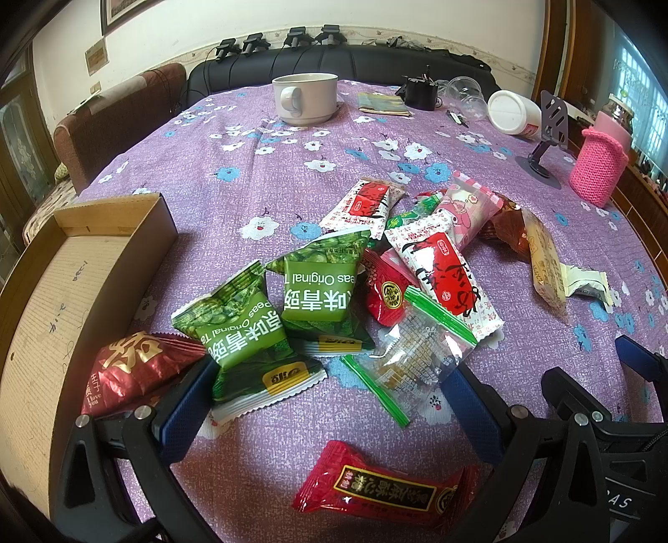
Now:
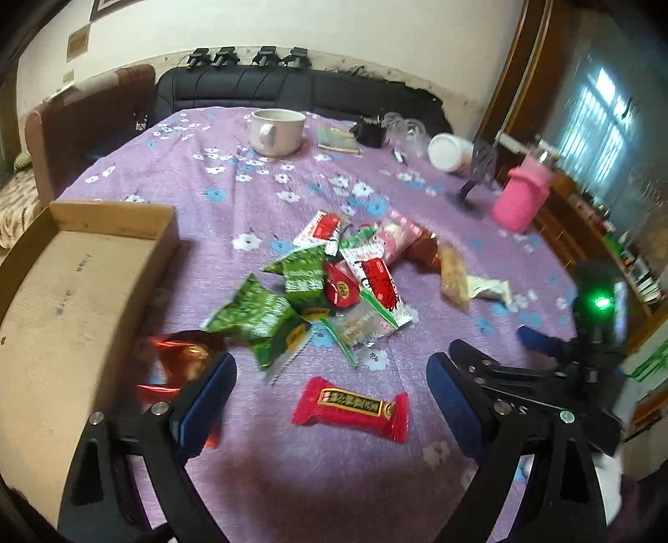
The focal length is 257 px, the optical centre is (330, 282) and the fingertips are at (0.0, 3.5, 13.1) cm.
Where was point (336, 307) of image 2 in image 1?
[378, 324]
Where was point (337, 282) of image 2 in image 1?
[382, 284]
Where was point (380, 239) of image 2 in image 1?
[447, 213]
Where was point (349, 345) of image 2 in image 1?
[390, 390]
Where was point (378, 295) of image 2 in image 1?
[442, 294]
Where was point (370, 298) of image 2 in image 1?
[427, 304]
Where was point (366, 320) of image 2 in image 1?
[422, 343]
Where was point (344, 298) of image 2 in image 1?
[392, 308]
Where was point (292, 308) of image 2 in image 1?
[282, 333]
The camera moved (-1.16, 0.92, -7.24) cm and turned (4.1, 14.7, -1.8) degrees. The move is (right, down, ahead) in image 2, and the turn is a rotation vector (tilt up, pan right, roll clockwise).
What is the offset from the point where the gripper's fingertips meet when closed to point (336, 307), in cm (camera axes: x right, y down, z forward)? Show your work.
Same point in image 1: (378, 324)
Lens distortion: small
Corrected for the turn = (378, 324) rotated by (-4.1, -14.7, 1.8) degrees = (310, 343)
Shift in y = 343 - 307 = 36 px
Pixels from centre = 343 - 282 = 61 px
Depth = (focal length * move down - pixels from centre * move ahead) / shift = (257 * 0.92 - 61 * (-7.24)) / 36 = (236.44 - (-441.64)) / 36 = 678.08 / 36 = 18.8 cm
Right of the camera = (x - centre x) * depth / focal length = (336 - 330) * 18.8 / 257 = 0.4 cm
Down from the camera = (y - centre y) * depth / focal length = (307 - 282) * 18.8 / 257 = 1.8 cm
From the fingertips = (right, down, depth) - fingertips = (0.4, 1.8, 18.8) - (0.0, 3.5, 13.1) = (0.4, -1.7, 5.7) cm
Between the fingers? no
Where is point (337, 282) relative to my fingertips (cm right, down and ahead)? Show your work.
Same point in image 1: (382, 284)
Lens distortion: small
Corrected for the turn = (382, 284) rotated by (-4.1, -14.7, 1.8) degrees = (315, 303)
Shift in x = 315 - 337 = -22 px
Pixels from centre = 315 - 330 = -15 px
Depth = (focal length * move right - pixels from centre * move ahead) / shift = (257 * (-1.16) - (-15) * (-7.24)) / (-22) = (-298.12 - 108.6) / (-22) = -406.72 / (-22) = 18.5 cm
Right of the camera = (x - centre x) * depth / focal length = (337 - 330) * 18.5 / 257 = 0.5 cm
Down from the camera = (y - centre y) * depth / focal length = (282 - 282) * 18.5 / 257 = 0.0 cm
From the fingertips = (right, down, depth) - fingertips = (0.5, 0.0, 18.5) - (0.0, 3.5, 13.1) = (0.5, -3.5, 5.4) cm
Between the fingers? no
